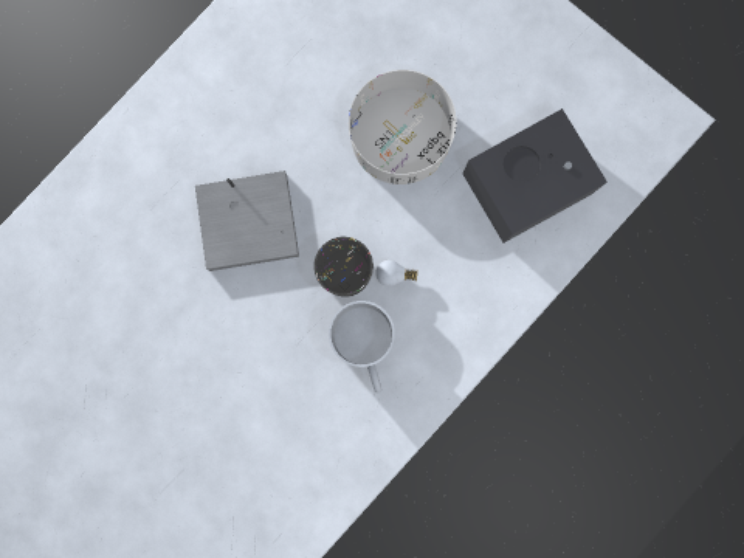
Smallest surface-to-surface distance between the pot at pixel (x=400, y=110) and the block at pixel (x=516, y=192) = 1.2 inches
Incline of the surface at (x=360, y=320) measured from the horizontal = 0 degrees
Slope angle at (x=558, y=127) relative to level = 0 degrees
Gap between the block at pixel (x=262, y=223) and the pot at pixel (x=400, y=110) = 3.9 inches
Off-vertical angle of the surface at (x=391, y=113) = 90 degrees
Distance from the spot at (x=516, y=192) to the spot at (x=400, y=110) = 8.3 inches
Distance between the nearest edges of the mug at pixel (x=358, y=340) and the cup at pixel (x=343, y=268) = 0.4 inches
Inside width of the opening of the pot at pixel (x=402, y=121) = 5.5 inches
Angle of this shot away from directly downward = 6 degrees
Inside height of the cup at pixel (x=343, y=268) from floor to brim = 2.6 inches
